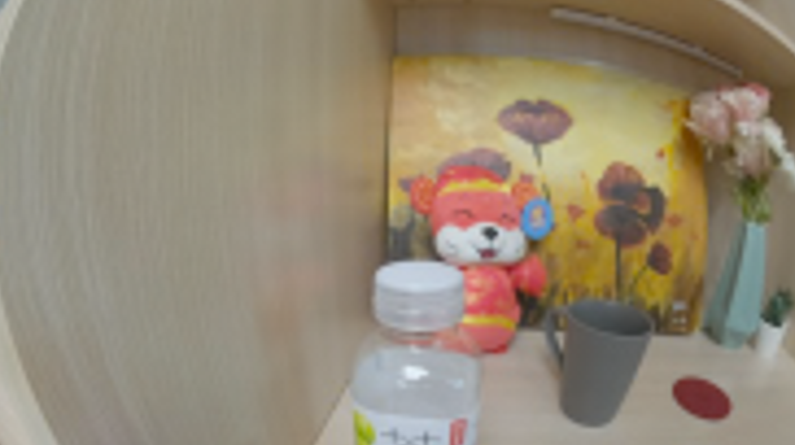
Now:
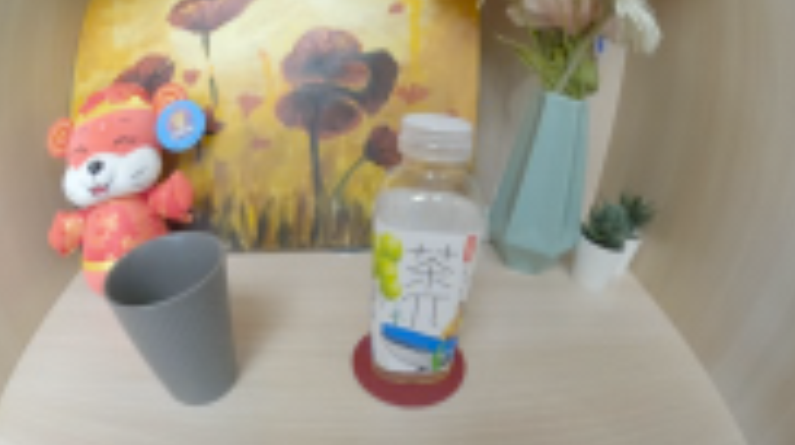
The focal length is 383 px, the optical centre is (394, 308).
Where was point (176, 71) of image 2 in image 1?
[513, 170]
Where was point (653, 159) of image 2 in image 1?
[791, 261]
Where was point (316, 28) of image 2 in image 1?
[616, 162]
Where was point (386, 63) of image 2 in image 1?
[659, 196]
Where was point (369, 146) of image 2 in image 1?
[650, 256]
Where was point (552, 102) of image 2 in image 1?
[750, 229]
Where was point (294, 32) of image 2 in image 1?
[603, 162]
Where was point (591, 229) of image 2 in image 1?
[767, 314]
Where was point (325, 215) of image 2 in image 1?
[622, 305]
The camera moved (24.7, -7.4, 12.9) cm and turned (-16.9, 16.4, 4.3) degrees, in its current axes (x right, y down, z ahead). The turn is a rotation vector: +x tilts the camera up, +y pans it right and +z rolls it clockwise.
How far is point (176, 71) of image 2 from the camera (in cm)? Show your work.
In image 1: (513, 170)
Lens distortion: too large to triangulate
Depth by eye ≈ 30.0 cm
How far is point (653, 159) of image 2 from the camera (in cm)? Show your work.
In image 1: (791, 261)
Lens distortion: too large to triangulate
Depth by eye ≈ 37.7 cm
